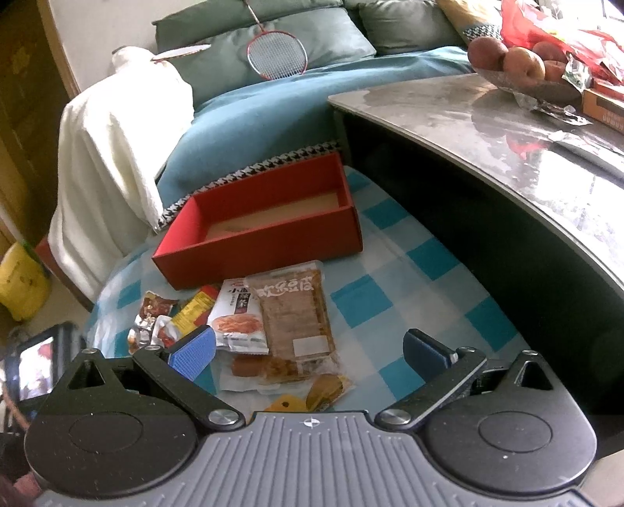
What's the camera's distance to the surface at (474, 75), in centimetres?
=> 46.3 centimetres
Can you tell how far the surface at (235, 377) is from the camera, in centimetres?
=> 28.2 centimetres
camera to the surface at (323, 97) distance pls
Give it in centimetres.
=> 48.7 centimetres
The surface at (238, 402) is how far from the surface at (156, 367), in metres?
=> 0.223 metres
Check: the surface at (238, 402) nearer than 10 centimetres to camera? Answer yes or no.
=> no
